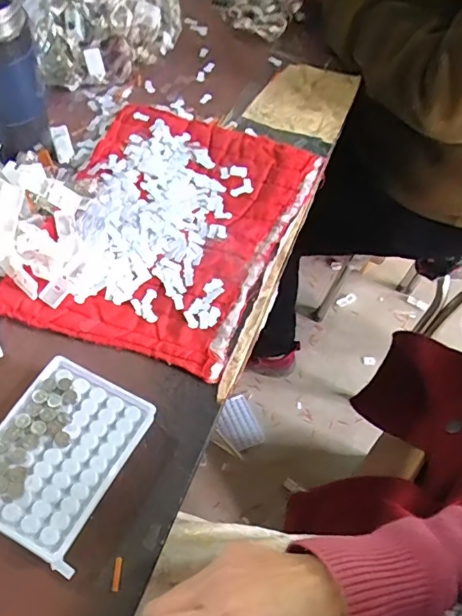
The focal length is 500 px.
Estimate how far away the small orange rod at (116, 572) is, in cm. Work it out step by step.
Edge pixels: (120, 556), (115, 593)
True size ~ 2.6 cm
Size in pixels = sqrt((120 - 115)**2 + (593 - 556)**2) = 37 px
Distance = focal length * true size / size in pixels = 500 * 2.6 / 37 = 35.1 cm
